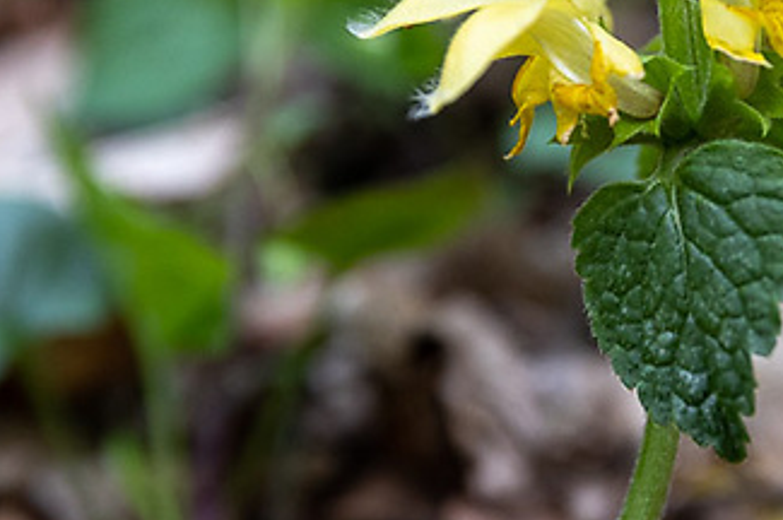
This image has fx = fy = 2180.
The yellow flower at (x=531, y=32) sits 23.8 centimetres from the camera.
